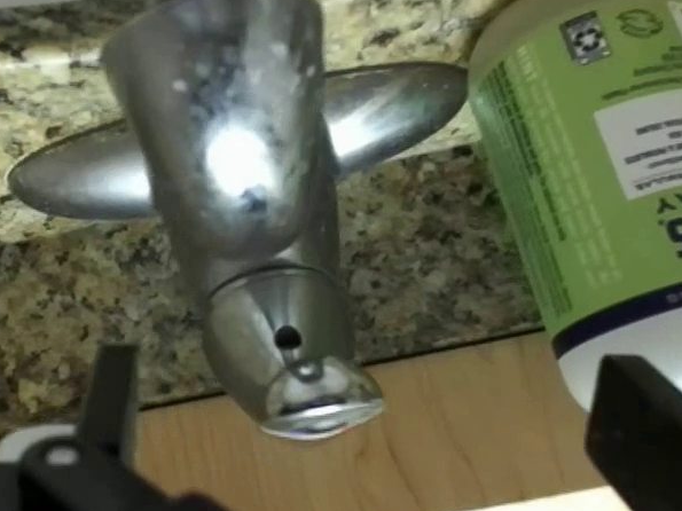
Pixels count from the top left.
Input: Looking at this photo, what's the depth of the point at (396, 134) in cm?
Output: 29.3
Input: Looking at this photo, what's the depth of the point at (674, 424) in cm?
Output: 14.3
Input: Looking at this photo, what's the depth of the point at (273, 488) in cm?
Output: 29.3
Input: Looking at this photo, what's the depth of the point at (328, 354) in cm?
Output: 24.5
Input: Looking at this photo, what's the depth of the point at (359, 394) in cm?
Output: 18.6
